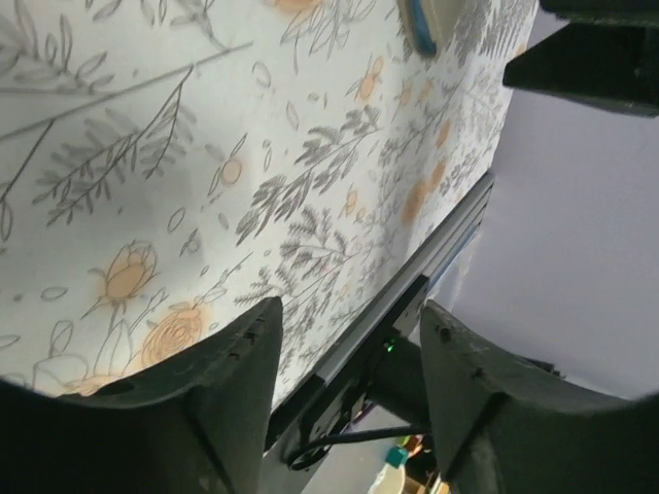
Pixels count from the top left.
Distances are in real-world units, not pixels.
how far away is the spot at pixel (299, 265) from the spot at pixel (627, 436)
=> About 7.4 inches
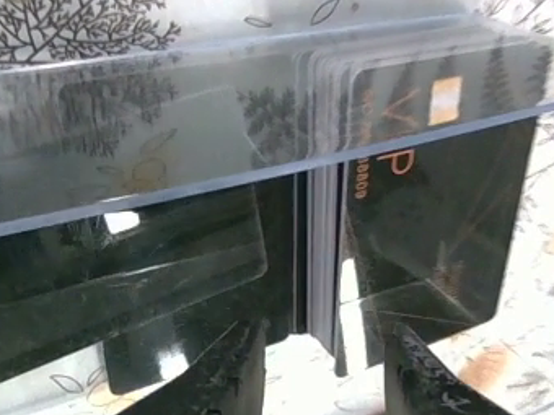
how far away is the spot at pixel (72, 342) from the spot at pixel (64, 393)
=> About 0.8 inches
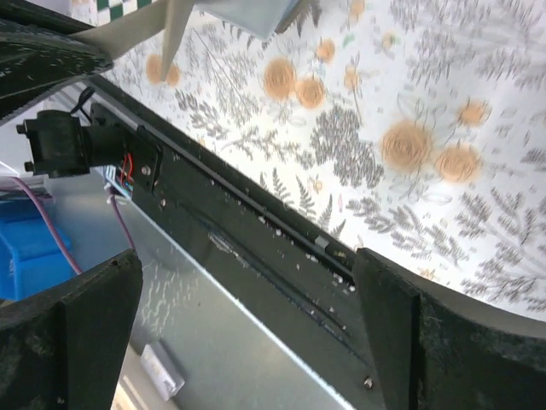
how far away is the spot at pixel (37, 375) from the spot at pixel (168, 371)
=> About 22.8 inches
